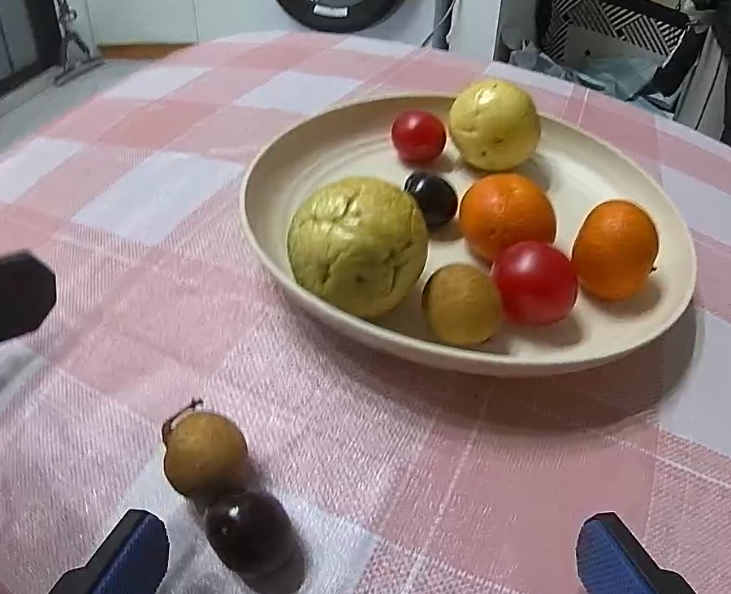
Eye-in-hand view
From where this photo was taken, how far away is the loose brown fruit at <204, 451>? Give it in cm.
12.0 cm
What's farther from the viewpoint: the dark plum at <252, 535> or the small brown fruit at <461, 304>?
The small brown fruit
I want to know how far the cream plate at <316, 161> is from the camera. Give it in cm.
24.7 cm
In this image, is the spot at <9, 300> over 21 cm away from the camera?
No
